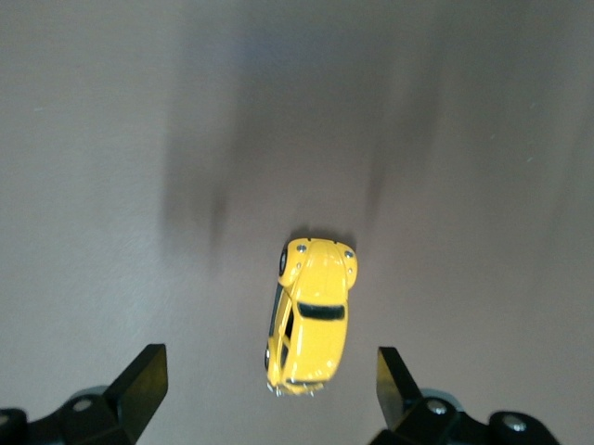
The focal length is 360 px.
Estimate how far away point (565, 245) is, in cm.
28.5
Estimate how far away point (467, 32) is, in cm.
23.0
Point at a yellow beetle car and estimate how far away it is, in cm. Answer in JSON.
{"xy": [316, 268], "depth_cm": 21.5}
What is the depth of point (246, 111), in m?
0.21
